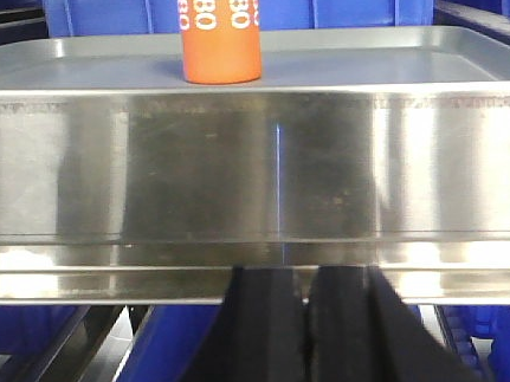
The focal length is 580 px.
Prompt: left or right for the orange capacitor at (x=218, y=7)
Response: Left.

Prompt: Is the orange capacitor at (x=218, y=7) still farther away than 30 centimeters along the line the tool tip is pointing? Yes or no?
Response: No.

